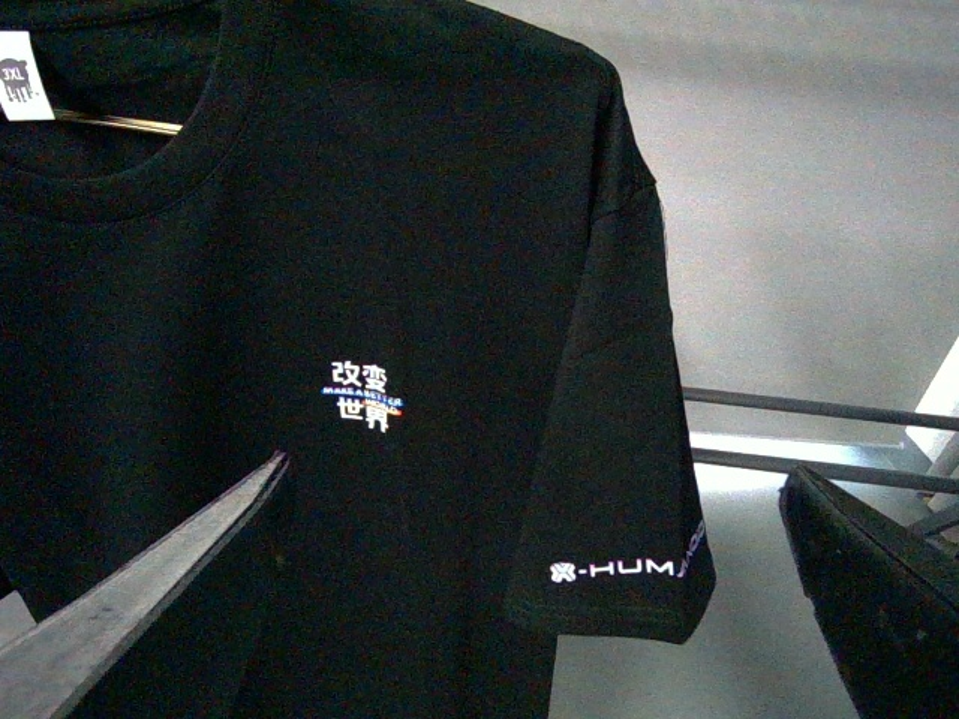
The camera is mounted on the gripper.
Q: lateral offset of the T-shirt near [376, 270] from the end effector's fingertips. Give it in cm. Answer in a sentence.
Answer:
The sideways correction needed to align the end effector with the T-shirt near [376, 270] is 5.9 cm left.
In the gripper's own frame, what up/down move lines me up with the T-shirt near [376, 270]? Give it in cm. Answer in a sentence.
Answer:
The TCP, moving up or down in the gripper's frame to center on the T-shirt near [376, 270], needs to go 3.7 cm down.
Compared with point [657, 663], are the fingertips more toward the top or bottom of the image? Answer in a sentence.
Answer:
The fingertips are nearer the top of the image than point [657, 663].
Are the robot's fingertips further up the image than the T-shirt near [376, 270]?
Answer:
No.
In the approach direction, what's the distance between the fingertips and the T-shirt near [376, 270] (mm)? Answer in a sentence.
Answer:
Counting only the direction the gripper points, the T-shirt near [376, 270] is ahead of the jaw tips by 196 mm.
